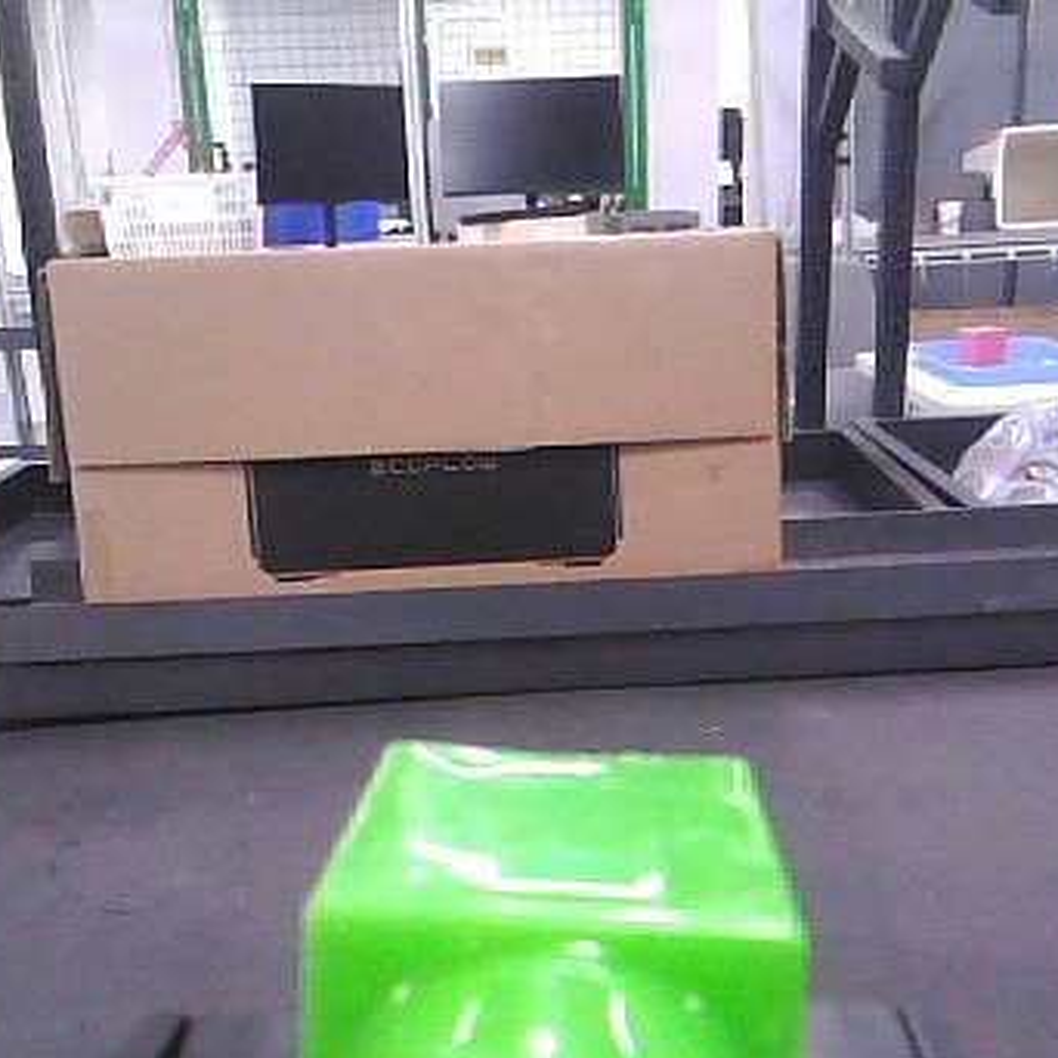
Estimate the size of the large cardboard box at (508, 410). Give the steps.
Physical size ≈ 44.5 cm
Opposite edges: (67, 433), (780, 397)
Size in pixels = √((780 - 67)² + (433 - 397)²) = 714 px
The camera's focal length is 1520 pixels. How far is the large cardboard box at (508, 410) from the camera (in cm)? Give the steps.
Distance from the camera = focal length × physical size / size in pixels = 1520 × 44.5 / 714 = 94.7 cm
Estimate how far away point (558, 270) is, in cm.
93.5
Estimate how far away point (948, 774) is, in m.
0.851
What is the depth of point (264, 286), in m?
0.929
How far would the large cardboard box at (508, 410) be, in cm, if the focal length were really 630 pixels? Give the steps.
Distance from the camera = focal length × physical size / size in pixels = 630 × 44.5 / 714 = 39.3 cm
